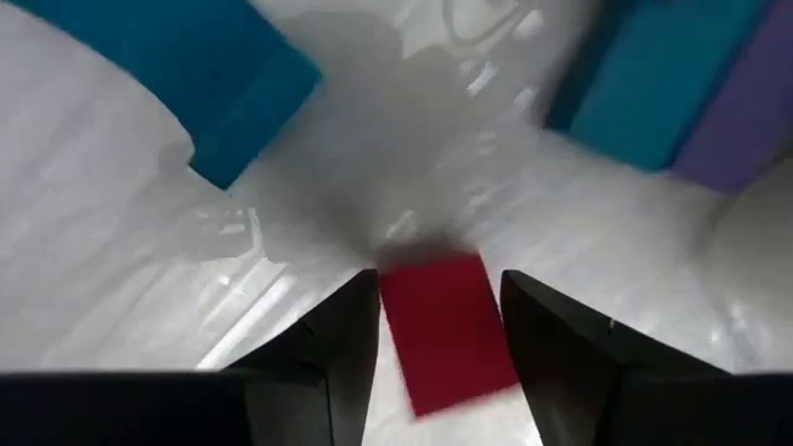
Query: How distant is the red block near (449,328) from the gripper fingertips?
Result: 1.1 cm
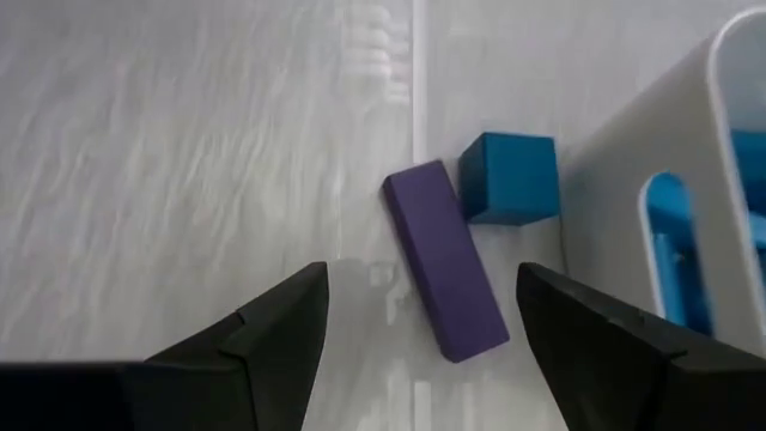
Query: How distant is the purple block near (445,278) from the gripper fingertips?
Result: 4.2 cm
